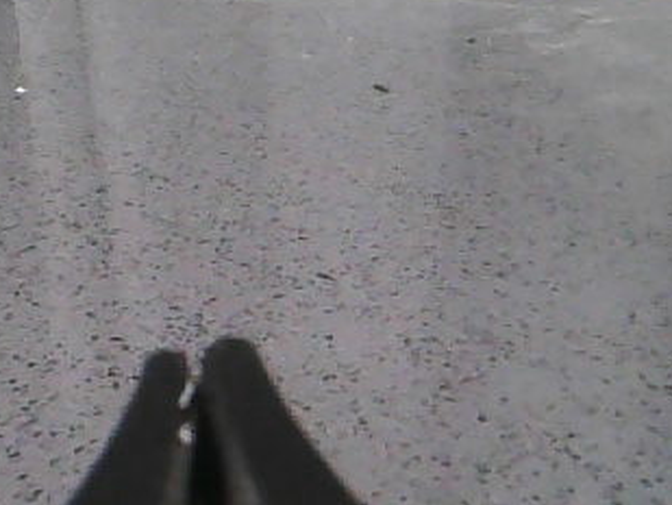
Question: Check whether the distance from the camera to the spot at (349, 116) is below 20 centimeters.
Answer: no

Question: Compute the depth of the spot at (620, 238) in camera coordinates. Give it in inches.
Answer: ~14.8 inches

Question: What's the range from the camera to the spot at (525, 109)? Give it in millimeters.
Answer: ~475 millimeters

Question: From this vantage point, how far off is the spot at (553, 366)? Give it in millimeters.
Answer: ~303 millimeters

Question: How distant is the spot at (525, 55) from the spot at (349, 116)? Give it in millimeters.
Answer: ~133 millimeters

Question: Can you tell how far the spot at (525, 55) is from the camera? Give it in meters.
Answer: ~0.544 meters

